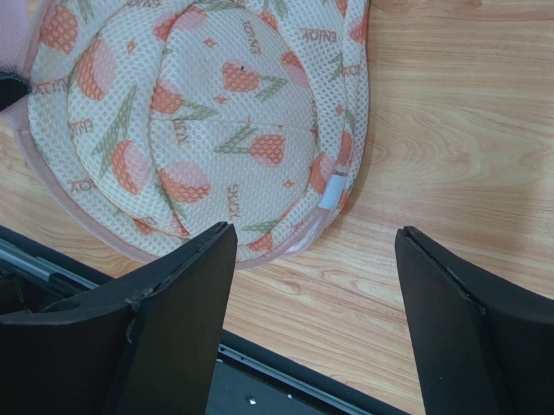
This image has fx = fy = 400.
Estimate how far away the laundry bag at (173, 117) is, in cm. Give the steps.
Real span ≈ 18.9 cm
Opposite edges: (5, 117), (366, 117)
Span in pixels = 366 − 5 = 361 px
Distance = focal length × real span / span in pixels = 400 × 18.9 / 361 = 20.9 cm
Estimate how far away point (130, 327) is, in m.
0.071
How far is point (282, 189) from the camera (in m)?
0.234
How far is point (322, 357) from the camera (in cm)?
29.2
